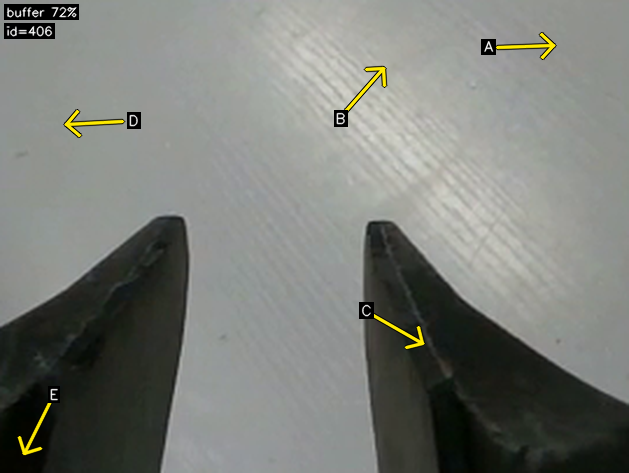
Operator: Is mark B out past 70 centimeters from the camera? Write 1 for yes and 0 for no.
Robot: 0
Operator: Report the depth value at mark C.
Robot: 9.5 centimeters
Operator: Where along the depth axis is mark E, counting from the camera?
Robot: 7.3 centimeters
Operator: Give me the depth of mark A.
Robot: 36.9 centimeters
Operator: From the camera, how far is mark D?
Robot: 44.3 centimeters
